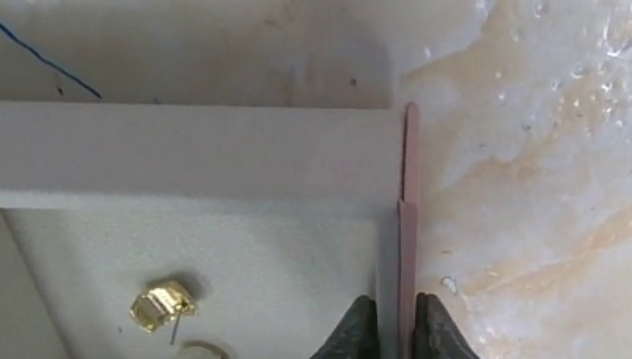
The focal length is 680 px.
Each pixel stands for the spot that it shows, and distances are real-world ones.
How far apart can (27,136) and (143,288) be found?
57 mm

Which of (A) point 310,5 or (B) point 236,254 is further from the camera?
(B) point 236,254

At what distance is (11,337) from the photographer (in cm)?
16.8

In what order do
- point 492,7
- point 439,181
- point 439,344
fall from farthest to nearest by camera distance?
point 439,181
point 492,7
point 439,344

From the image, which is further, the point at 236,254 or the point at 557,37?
the point at 236,254

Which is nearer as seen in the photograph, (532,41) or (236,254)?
(532,41)

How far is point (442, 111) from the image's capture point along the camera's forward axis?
143mm

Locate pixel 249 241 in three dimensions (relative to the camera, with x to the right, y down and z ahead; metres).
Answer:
(-0.015, 0.014, 0.158)

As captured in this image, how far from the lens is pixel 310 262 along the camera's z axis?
0.158m

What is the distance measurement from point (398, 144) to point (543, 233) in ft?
0.193

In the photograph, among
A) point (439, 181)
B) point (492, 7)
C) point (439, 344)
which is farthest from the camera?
point (439, 181)

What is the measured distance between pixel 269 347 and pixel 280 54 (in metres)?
0.078

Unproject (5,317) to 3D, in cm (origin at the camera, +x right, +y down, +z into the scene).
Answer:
(-7.0, 3.2, 16.5)

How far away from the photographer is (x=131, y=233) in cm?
16.1

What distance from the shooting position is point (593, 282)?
163mm

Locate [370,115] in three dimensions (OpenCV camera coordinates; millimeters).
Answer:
(10, -12, 126)

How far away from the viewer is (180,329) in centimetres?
17.8

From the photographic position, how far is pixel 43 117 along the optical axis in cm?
13.0

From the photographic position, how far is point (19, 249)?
16.9cm

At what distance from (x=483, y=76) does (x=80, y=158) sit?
7.7 centimetres

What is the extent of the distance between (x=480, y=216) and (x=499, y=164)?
15mm

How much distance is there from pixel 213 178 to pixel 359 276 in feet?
0.190

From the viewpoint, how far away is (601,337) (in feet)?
0.565
